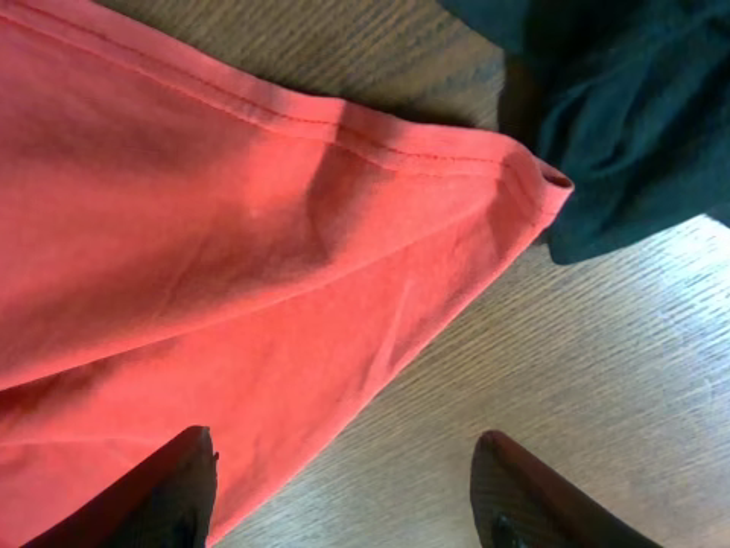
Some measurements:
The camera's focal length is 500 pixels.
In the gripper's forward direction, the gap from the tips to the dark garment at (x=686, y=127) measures 0.074m.
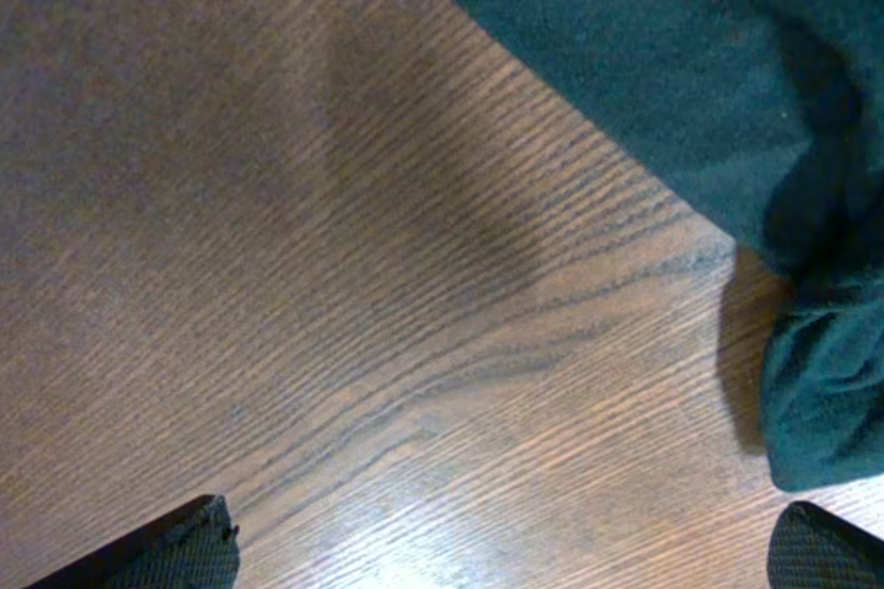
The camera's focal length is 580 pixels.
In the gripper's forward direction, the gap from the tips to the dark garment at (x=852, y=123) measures 0.049m.
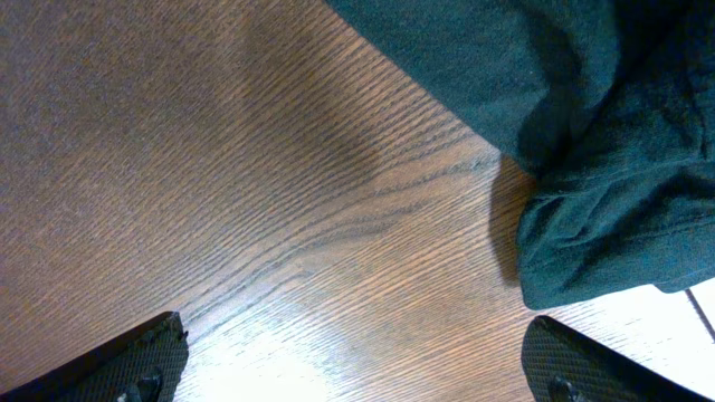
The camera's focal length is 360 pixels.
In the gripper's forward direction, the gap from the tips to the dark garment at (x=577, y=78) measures 0.047m.
